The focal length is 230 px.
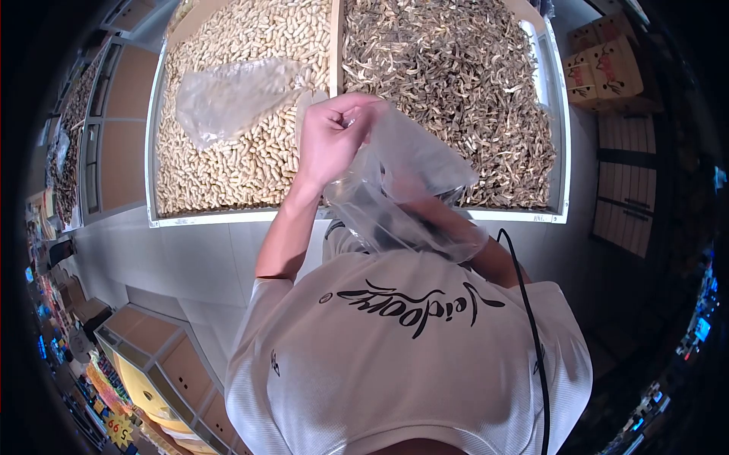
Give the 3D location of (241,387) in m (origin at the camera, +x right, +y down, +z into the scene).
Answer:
(-0.139, 0.147, 0.172)

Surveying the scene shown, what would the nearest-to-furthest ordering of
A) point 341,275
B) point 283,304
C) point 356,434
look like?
point 356,434, point 283,304, point 341,275

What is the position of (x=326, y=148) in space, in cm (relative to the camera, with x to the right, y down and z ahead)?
(-5.0, -9.1, 20.9)

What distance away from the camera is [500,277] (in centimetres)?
41.3

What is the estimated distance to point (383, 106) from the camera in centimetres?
20.5

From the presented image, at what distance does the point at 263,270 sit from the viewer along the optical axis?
34.4cm

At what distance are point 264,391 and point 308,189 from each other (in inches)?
8.60

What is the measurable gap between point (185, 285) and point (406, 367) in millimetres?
2663

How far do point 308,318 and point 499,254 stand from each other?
0.377 meters

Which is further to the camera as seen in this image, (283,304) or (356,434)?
(283,304)

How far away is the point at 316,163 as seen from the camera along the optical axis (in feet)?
0.722

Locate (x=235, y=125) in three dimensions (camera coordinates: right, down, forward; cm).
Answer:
(-35.2, -29.1, 44.0)

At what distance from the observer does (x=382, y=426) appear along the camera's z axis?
13.3 centimetres

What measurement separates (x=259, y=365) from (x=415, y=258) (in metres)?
0.271

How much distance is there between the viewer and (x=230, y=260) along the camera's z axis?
1.680 meters

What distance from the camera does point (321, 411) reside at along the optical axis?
147mm

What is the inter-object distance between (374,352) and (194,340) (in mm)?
3320

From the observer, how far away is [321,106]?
0.189 metres

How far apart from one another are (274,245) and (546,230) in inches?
91.47

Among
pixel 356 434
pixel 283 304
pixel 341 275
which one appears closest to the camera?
pixel 356 434

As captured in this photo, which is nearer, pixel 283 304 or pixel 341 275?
pixel 283 304

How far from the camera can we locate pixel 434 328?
217 millimetres

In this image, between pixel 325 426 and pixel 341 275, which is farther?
pixel 341 275
